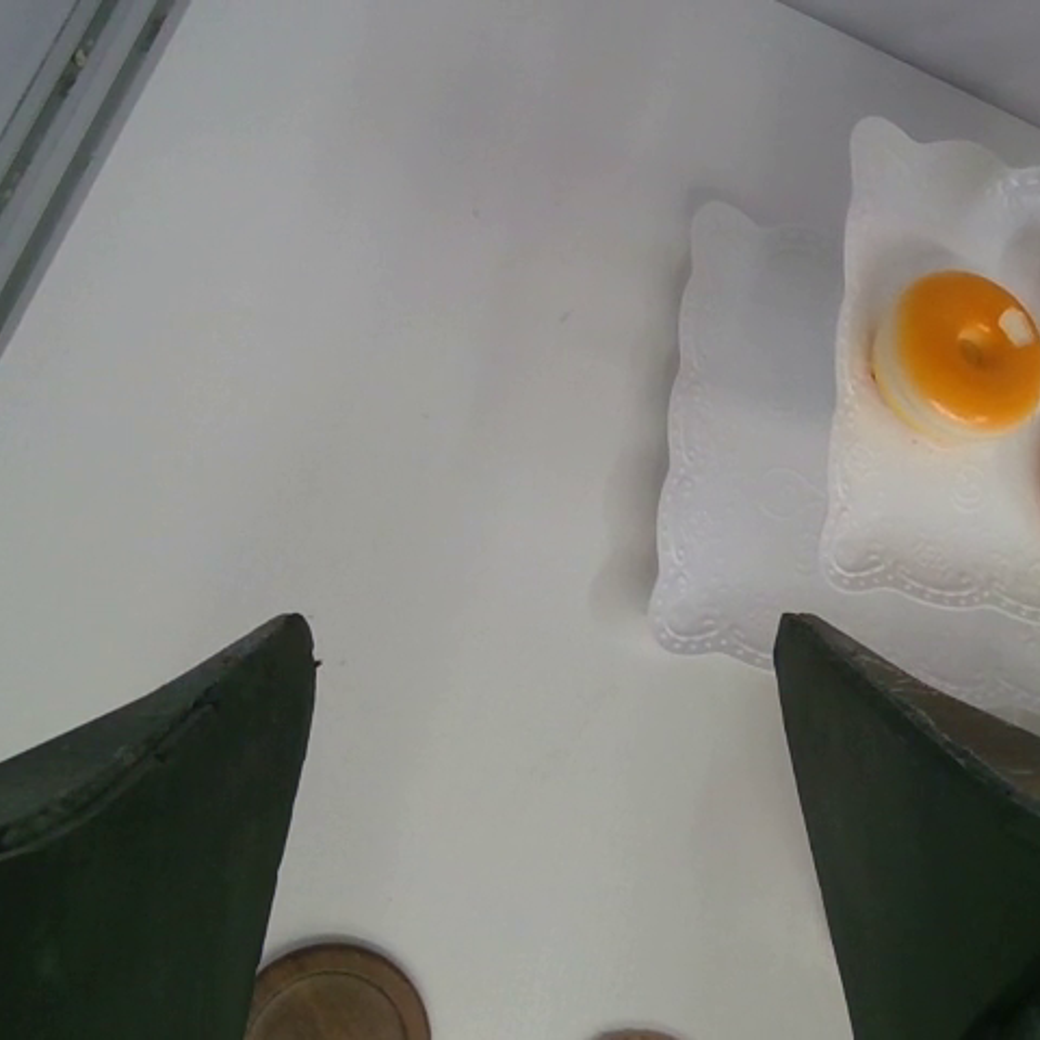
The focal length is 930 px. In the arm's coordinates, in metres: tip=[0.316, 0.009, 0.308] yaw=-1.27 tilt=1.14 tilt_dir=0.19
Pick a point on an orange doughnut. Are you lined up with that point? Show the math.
Orange doughnut: pixel (954, 358)
Where the gripper would land if lowered straight down: (406, 713)
Gap right in the picture: about 0.187 m
Gap up in the picture: about 0.123 m
Picture right, in the arm's axes = (cos(yaw), sin(yaw)) = (cos(-1.27), sin(-1.27)) = (0.296, -0.955)
Picture up, in the arm's axes = (-sin(yaw), cos(yaw)) = (0.955, 0.296)
Move = gap right * picture right + gap up * picture up = 0.187 * (0.296, -0.955) + 0.123 * (0.955, 0.296) = (0.173, -0.142) m
Goal = tip + move = (0.316, 0.009) + (0.173, -0.142) = (0.489, -0.133) m
Length of the move = sqrt(0.173^2 + (-0.142)^2) = 0.224 m
Lined up (within 0.02 m)? 0.224 >= 0.02, so no
